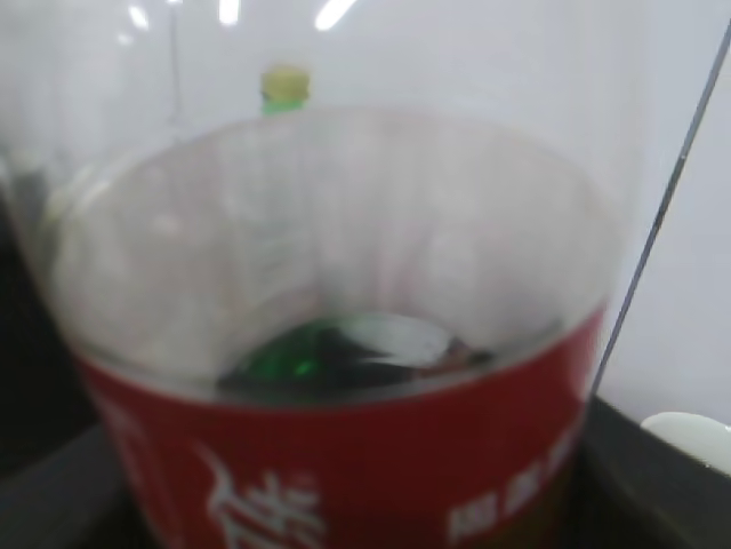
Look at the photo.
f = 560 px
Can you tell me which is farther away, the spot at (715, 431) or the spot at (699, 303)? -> the spot at (699, 303)
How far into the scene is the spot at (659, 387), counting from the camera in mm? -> 391 millimetres
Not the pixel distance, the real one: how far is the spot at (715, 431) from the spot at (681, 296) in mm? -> 114 millimetres
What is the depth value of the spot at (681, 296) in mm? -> 406 millimetres
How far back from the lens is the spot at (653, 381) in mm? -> 394 millimetres
